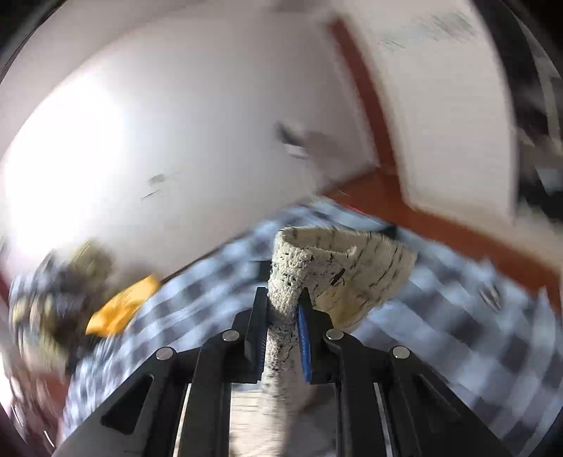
<question>How far back from the lens is the spot at pixel (421, 187), in cm? Number only.</question>
<answer>142.3</answer>
<question>Estimate depth: the spot at pixel (288, 328). [cm] Number only.</question>
<answer>11.1</answer>
<question>The spot at pixel (301, 162) further away than the spot at pixel (425, 149)?</question>
<answer>Yes.</answer>
<question>I want to know how far the spot at pixel (425, 149) is from the spot at pixel (421, 187). [cm] Number only.</question>
<answer>33.7</answer>
<question>What is the depth value of the spot at pixel (330, 367), in cm? Number only.</question>
<answer>6.9</answer>
